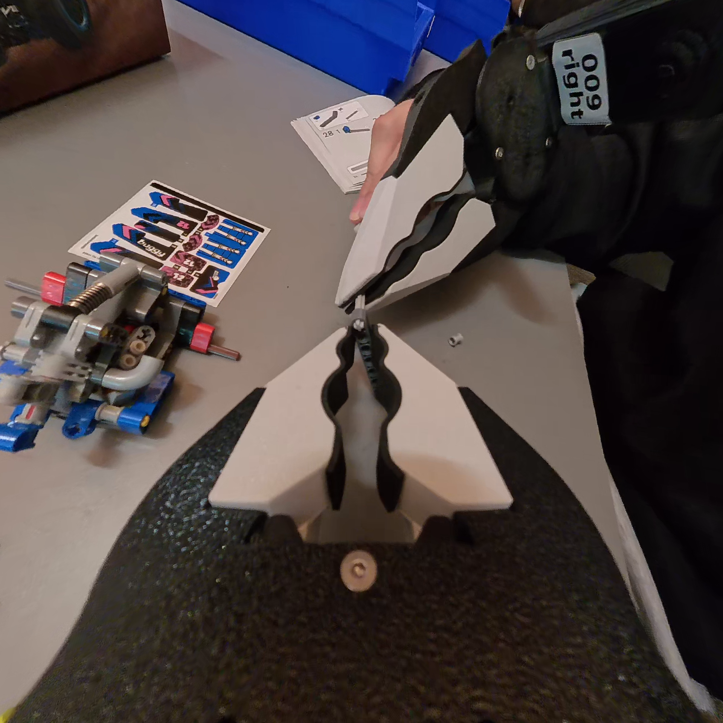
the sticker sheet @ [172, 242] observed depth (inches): 7.6
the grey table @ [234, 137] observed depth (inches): 10.2
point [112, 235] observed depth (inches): 7.2
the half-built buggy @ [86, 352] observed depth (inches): 4.2
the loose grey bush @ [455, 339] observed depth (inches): 8.5
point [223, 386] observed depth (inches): 6.3
